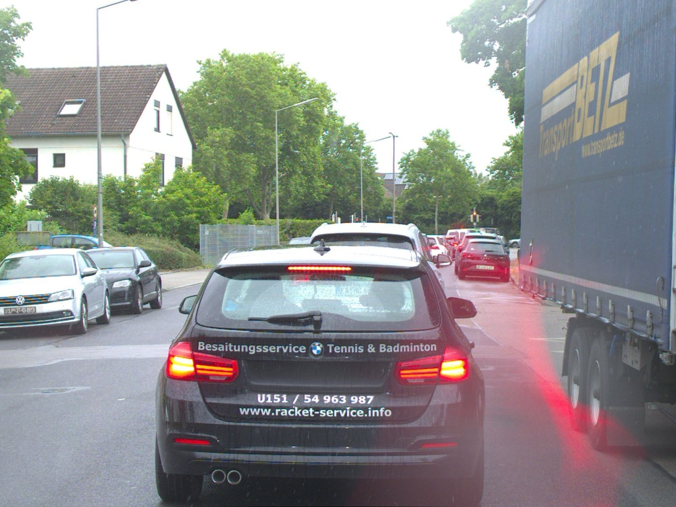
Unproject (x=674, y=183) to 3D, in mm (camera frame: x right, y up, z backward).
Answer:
(1679, 347, -7255)

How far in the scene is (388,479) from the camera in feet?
22.9

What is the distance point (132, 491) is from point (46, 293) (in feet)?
48.7

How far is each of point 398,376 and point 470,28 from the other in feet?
114

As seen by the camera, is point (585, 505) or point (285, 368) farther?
point (585, 505)

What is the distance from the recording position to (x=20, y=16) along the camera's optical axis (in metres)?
39.4

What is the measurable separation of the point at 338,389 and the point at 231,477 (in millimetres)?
667

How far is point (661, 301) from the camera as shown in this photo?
789cm

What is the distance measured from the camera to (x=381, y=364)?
700 cm

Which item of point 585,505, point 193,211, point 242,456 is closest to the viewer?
point 242,456

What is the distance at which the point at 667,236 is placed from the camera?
7.37m

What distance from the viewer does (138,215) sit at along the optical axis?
66.0m

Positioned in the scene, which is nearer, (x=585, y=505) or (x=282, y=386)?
(x=282, y=386)

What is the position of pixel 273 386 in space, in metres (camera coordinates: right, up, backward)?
(-0.30, -0.61, -6.71)

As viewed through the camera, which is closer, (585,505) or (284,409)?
(284,409)

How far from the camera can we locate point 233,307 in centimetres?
881

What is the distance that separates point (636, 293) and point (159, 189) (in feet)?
186

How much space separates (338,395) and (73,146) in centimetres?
6431

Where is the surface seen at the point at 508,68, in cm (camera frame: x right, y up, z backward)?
(467, 502, -3967)

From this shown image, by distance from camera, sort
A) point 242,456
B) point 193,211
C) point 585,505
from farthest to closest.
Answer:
point 193,211
point 585,505
point 242,456

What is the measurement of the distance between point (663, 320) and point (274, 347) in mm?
2107

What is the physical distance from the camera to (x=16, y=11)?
40.2 m

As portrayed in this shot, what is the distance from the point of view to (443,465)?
275 inches
